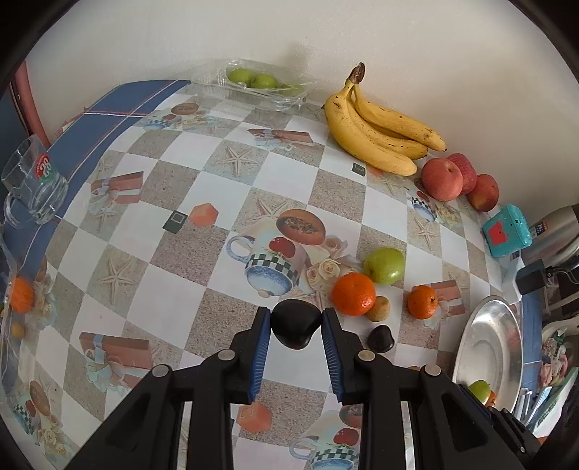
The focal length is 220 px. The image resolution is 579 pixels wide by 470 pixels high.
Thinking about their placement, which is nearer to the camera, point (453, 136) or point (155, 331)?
point (155, 331)

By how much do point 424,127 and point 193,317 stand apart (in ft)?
1.35

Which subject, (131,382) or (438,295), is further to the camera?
(438,295)

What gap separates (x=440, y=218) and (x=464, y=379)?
24.3 centimetres

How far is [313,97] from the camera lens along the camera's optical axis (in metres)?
0.35

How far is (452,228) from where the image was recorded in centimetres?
28.9

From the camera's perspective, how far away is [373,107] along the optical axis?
0.27 metres

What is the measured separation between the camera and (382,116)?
27.6 centimetres

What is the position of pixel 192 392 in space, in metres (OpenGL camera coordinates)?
(-0.035, -0.048, -0.061)

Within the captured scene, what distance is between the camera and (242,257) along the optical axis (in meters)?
0.21

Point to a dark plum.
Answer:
(296,325)

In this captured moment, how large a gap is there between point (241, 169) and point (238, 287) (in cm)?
14.2

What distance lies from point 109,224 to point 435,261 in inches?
16.15

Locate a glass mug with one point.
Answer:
(33, 184)

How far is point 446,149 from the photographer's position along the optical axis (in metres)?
0.29

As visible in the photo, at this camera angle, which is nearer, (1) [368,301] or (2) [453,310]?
(1) [368,301]

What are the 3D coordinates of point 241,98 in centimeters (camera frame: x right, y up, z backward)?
(-9.3, 28.2, -32.1)

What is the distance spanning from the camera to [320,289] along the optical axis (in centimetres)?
21.1

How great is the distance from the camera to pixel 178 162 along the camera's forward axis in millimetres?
235
